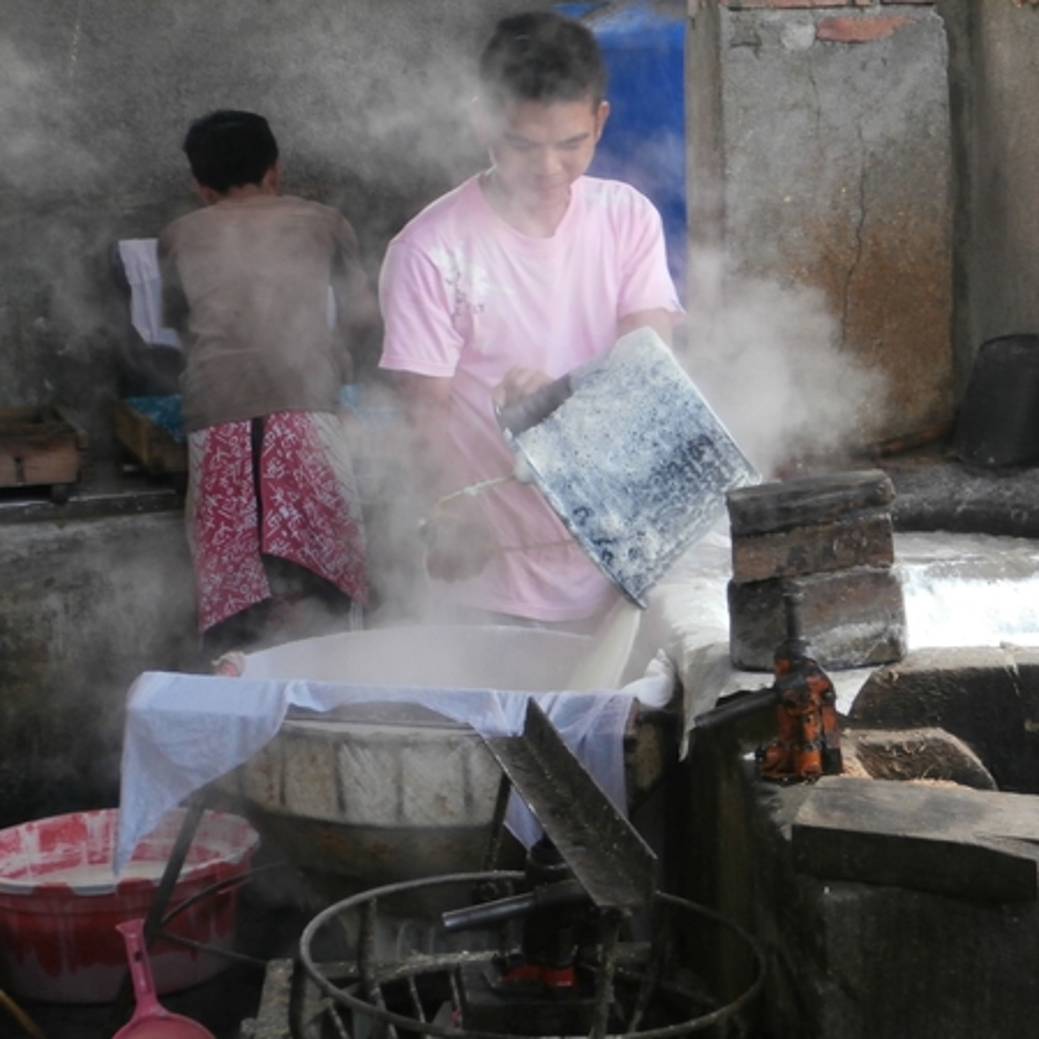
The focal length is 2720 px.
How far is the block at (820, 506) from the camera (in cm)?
348.0
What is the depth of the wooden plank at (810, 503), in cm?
348.0
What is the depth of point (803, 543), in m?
3.45
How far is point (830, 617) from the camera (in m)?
3.42
